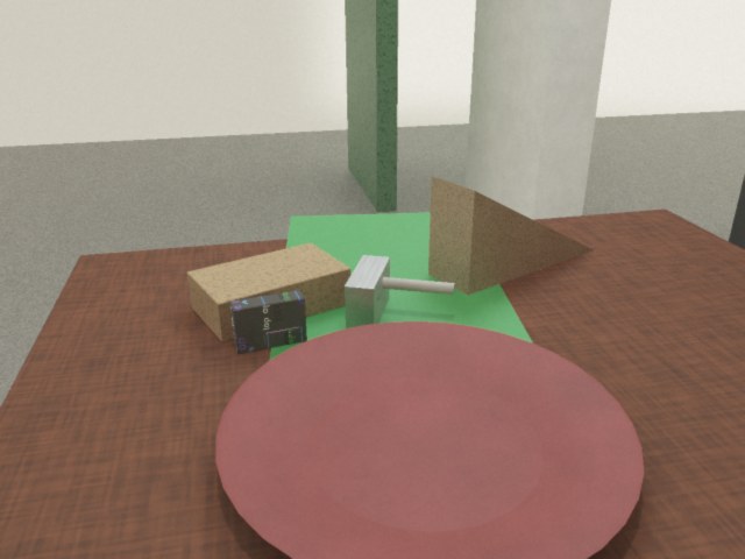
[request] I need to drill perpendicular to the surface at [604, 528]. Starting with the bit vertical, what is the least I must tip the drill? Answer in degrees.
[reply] 19°
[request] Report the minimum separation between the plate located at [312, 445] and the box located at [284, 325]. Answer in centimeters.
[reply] 3 cm
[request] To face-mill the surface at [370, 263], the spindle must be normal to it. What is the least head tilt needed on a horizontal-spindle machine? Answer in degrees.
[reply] 90°
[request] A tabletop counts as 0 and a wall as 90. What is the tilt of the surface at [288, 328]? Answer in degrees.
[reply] 90°
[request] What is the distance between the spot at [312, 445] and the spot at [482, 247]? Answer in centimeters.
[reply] 27 cm
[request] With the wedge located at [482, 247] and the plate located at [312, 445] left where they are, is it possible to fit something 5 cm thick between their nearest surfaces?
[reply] yes
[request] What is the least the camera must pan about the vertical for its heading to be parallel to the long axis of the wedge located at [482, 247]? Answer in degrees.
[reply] 55°
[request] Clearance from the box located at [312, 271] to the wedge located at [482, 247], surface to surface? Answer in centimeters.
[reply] 10 cm
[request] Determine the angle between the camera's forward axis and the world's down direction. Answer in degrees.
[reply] 65°
